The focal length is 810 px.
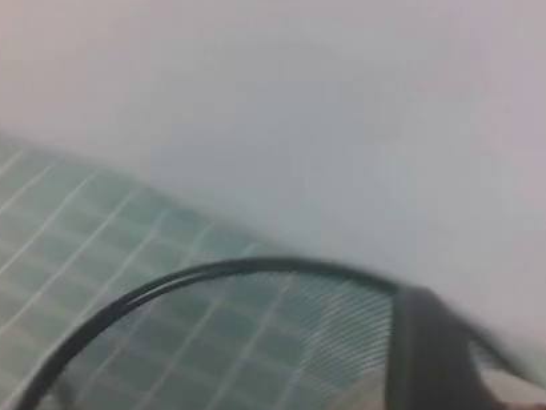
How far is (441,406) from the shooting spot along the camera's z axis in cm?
8.5

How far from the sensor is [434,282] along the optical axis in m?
0.650

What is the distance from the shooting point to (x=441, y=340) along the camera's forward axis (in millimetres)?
99

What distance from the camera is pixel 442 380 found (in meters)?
0.090

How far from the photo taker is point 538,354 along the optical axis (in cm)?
65.1
